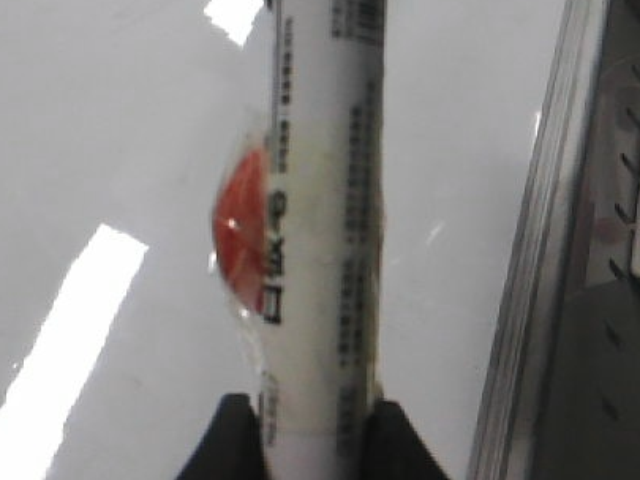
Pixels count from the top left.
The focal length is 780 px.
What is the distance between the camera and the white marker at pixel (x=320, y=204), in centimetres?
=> It's about 10.0 cm away.
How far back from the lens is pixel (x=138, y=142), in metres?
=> Roughly 0.320 m from the viewpoint.
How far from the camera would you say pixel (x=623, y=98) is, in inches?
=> 19.8 in or so.
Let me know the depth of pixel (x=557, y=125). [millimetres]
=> Pixel (x=557, y=125) sits about 324 mm away.
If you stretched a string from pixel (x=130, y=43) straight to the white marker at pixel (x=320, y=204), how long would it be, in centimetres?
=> That's roughly 28.1 cm.
